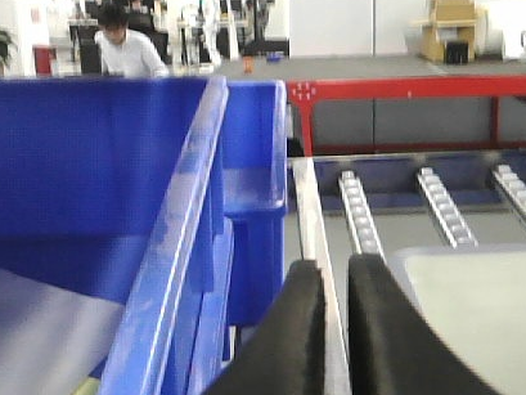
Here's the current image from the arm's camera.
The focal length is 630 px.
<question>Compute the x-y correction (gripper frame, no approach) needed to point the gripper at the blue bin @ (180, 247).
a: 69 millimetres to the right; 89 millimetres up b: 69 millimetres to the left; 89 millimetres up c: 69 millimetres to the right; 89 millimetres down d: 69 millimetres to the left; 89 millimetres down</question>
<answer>d</answer>
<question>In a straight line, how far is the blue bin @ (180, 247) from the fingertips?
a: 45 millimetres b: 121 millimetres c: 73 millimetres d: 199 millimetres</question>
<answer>d</answer>
